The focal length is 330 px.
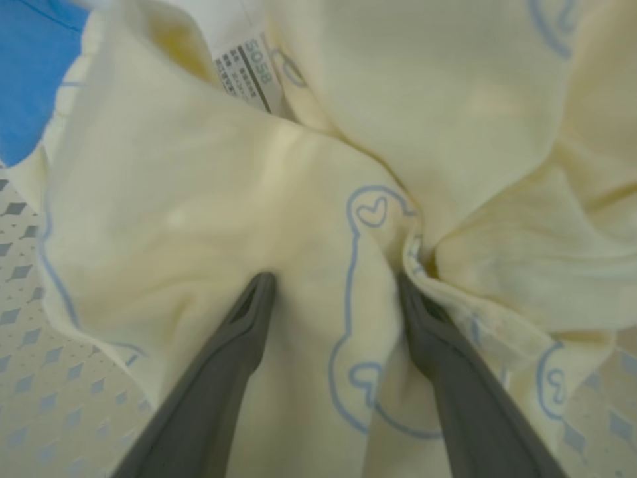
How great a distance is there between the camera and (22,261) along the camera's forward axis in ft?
0.463

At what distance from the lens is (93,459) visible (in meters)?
0.135

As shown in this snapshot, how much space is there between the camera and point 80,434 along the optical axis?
0.138 meters

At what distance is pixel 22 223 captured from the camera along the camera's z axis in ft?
0.474

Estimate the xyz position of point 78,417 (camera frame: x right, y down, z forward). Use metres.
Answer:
(-0.101, 0.076, 0.141)

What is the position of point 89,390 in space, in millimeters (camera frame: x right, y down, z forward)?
(-101, 67, 147)

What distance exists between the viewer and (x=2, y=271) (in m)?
0.136

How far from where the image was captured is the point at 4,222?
0.456ft

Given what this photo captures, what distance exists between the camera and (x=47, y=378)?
5.46 inches

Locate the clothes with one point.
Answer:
(180, 198)

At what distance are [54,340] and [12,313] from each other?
0.063ft

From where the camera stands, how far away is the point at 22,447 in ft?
0.408

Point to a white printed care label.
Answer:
[249,72]
